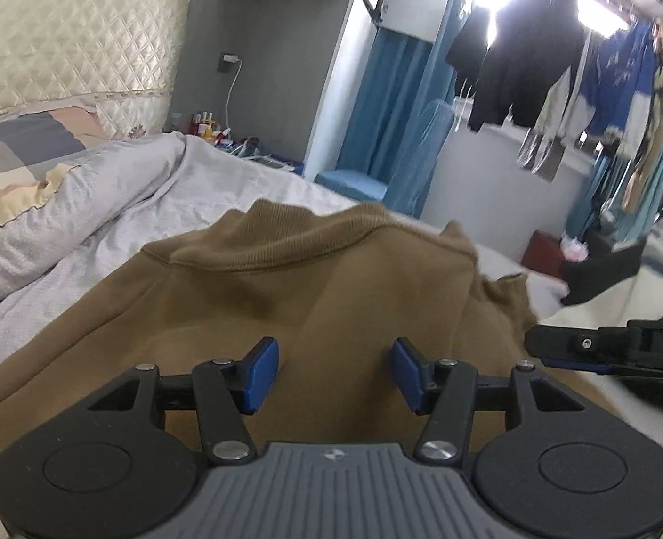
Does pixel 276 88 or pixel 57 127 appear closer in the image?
pixel 57 127

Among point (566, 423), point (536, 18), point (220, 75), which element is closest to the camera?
point (566, 423)

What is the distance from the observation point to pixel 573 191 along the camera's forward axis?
6.932 feet

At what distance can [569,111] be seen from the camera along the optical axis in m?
1.404

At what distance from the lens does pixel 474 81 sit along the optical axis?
1700mm

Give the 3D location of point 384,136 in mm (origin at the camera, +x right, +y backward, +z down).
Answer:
(349, -2205, -874)

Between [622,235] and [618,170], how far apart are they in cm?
34.0

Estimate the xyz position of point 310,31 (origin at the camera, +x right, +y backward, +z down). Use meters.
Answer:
(-0.096, -1.284, -1.024)

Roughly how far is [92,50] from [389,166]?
6.257 ft

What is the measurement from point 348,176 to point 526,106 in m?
1.049

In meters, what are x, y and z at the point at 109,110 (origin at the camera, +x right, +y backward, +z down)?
(-0.659, -0.820, -0.466)

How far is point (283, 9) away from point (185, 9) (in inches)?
19.63

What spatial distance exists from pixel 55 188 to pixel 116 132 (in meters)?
0.623

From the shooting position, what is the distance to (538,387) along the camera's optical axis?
8.2cm

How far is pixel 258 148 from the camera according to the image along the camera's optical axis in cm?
147.1

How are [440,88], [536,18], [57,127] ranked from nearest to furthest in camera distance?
[57,127] → [536,18] → [440,88]

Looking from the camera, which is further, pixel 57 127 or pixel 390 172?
pixel 390 172

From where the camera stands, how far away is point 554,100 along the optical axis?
137.9 centimetres

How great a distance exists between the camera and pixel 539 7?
0.979 meters

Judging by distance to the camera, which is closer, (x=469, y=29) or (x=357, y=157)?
(x=469, y=29)

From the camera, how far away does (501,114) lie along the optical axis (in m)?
1.335

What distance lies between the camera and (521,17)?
1.026 metres

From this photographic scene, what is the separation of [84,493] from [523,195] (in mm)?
2664
